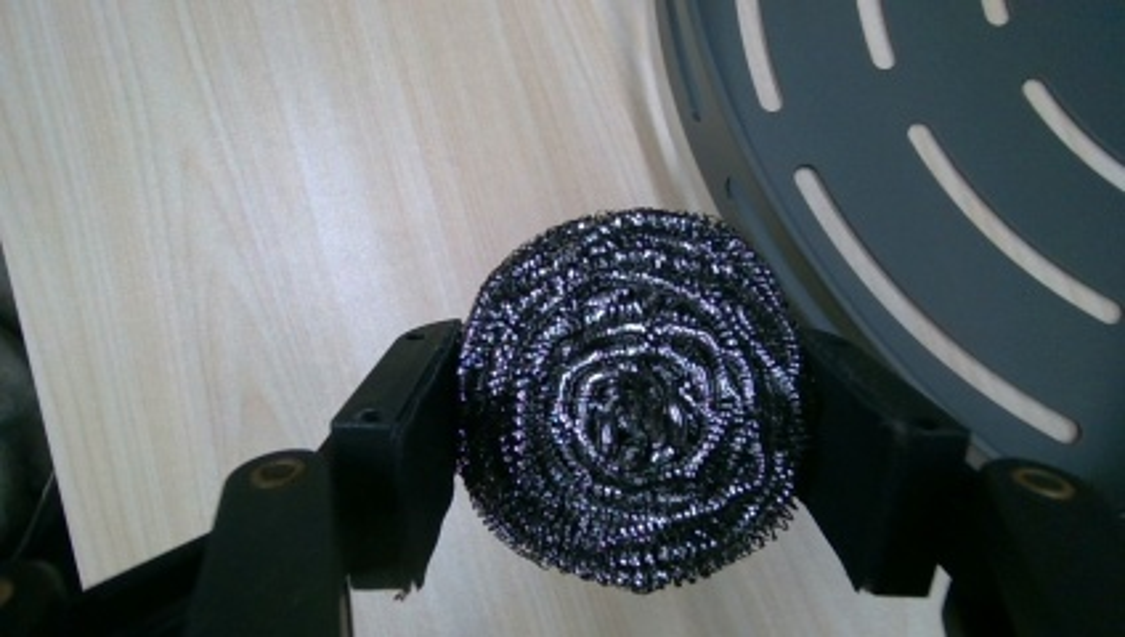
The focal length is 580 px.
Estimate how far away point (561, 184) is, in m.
0.19
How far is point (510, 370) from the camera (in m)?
0.07
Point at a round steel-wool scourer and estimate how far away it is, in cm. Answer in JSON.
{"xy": [630, 370], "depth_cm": 7.1}
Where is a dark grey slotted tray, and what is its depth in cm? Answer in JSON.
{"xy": [1006, 343], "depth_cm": 18.2}
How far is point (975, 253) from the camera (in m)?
0.18
